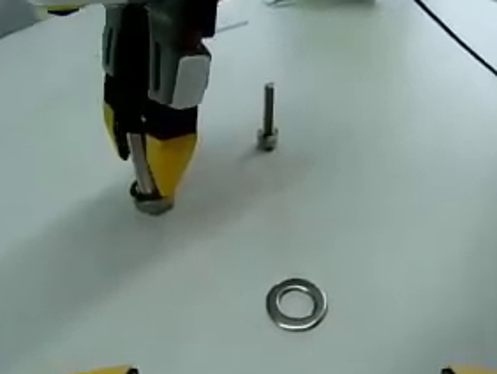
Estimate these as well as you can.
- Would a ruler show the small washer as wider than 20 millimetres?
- Yes.
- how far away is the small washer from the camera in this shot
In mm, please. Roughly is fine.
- 208 millimetres.
